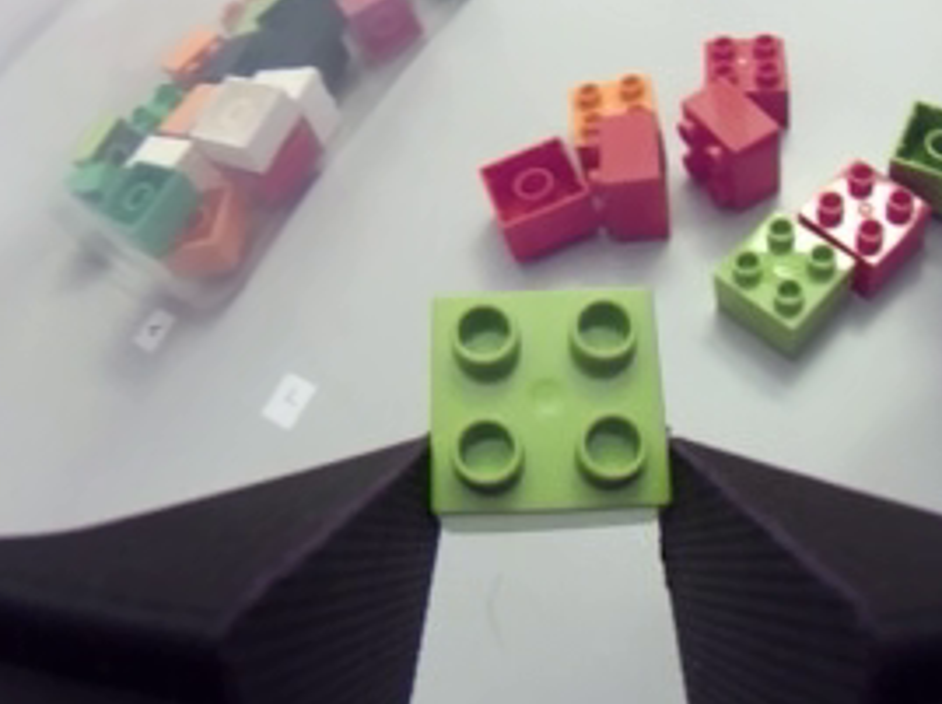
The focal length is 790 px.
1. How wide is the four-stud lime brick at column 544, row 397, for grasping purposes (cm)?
3.0 cm
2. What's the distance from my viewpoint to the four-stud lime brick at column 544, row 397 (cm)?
10.1 cm
